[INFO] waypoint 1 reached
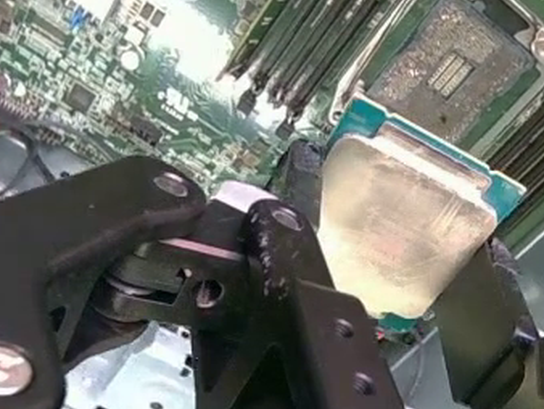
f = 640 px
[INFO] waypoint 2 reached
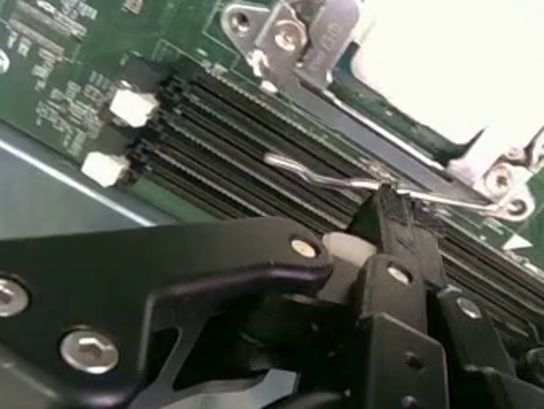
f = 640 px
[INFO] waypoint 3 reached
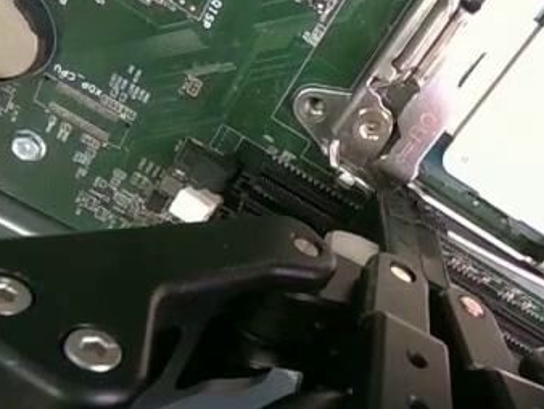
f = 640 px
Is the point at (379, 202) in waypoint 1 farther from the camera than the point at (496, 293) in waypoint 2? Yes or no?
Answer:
No.
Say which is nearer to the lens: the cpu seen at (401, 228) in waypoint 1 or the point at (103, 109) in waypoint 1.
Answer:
cpu seen at (401, 228) in waypoint 1
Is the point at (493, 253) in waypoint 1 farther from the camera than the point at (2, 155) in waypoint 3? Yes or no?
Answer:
No.
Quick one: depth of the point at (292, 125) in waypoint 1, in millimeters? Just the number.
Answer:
311
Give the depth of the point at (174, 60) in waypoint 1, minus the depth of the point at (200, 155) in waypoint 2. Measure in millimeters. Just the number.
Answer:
117
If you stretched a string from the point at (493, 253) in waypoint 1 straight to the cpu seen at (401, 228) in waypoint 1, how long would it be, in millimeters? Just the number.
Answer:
22
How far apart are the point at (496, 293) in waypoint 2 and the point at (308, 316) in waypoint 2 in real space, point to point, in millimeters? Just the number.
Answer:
109
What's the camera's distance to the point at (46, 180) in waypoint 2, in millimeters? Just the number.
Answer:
191
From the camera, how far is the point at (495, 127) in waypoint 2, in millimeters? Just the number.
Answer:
167
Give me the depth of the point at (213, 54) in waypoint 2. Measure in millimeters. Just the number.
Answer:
177
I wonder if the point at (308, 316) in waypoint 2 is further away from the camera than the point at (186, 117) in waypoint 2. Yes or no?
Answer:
No.
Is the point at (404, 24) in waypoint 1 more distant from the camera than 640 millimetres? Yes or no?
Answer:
No.
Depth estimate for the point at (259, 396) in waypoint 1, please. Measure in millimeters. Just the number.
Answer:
92
